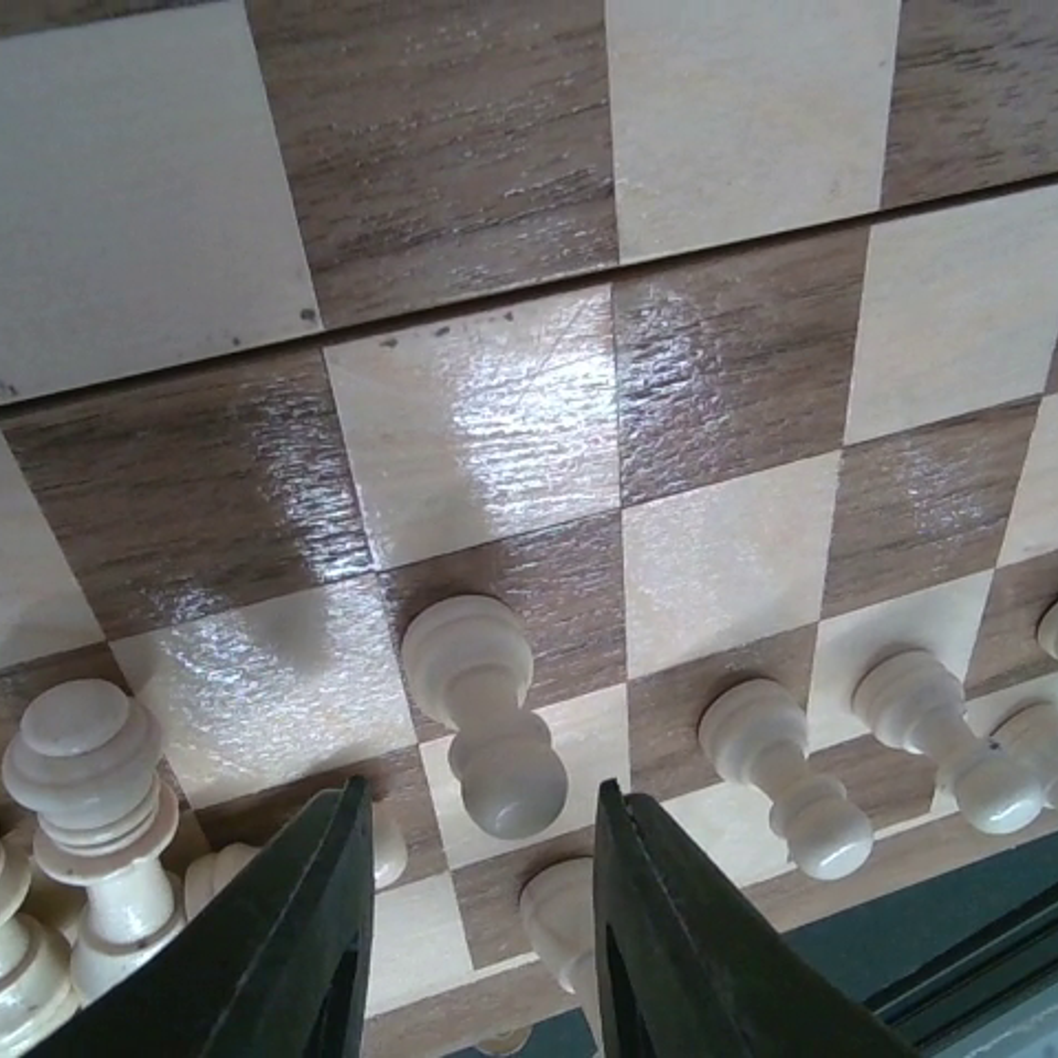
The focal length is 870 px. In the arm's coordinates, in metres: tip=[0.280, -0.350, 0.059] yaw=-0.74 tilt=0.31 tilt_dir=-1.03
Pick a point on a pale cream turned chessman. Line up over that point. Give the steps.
Pale cream turned chessman: at (754, 726)
Where the gripper would land: (488, 833)
Offset right in the image ≈ 0.045 m
Offset up in the image ≈ -0.011 m, after correcting for the viewing angle (in raw pixels, the point is above the landing spot)
Image right, in the arm's axes = (cos(yaw), sin(yaw)) = (cos(-0.74), sin(-0.74)) = (0.738, -0.674)
Image up, in the arm's axes = (-sin(yaw), cos(yaw)) = (0.674, 0.738)
Move = offset right · image right + offset up · image up = 0.045 · (0.738, -0.674) + (-0.011) · (0.674, 0.738) = (0.026, -0.038) m
Goal = tip + move = (0.280, -0.350) + (0.026, -0.038) = (0.306, -0.388) m
Length of the move = √(0.026² + (-0.038)²) = 0.046 m
Lined up before the move (within 0.02 m)? 0.046 ≥ 0.02, so no
